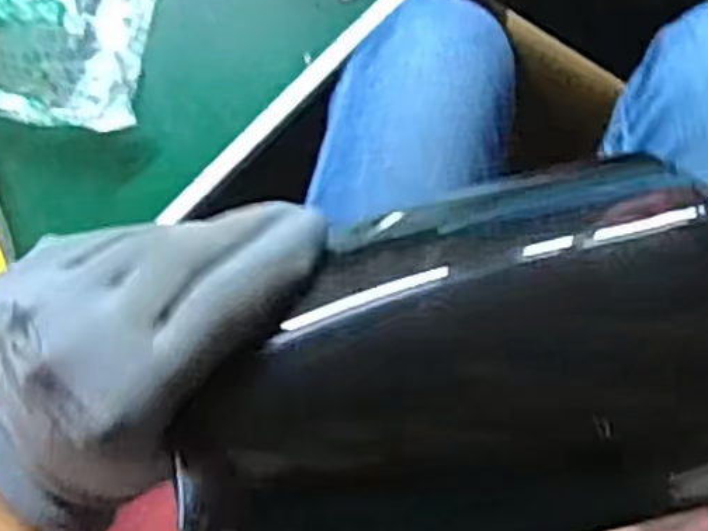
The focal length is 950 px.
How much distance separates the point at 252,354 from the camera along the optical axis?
288 mm

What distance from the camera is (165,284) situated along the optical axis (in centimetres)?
28.4

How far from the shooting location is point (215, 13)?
0.589 meters

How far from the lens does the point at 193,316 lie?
277mm

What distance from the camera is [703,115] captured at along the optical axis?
477mm

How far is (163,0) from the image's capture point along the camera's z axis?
58.7 centimetres

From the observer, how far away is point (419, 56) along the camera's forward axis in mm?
526
